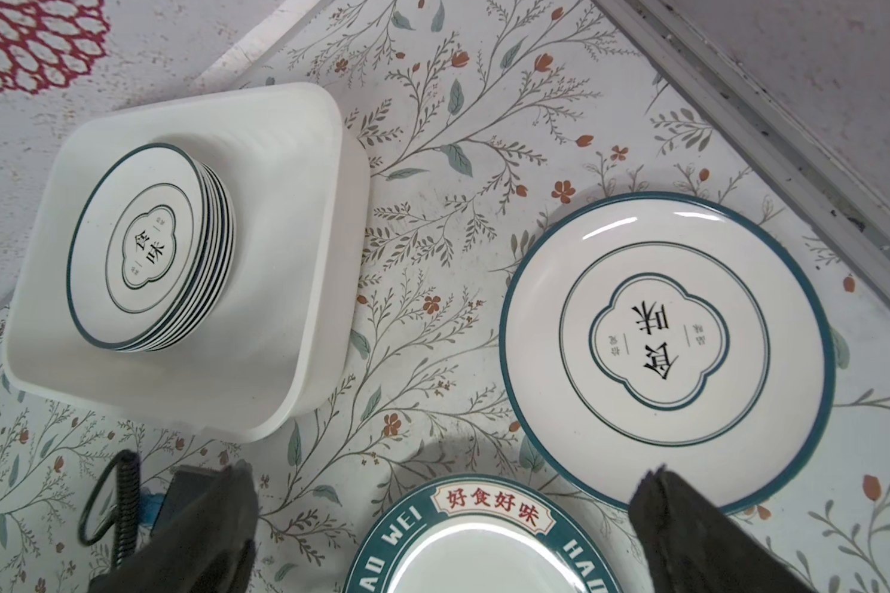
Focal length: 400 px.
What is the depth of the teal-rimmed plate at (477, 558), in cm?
26.2
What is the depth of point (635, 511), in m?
0.099
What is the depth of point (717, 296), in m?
0.249
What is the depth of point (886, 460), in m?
0.208
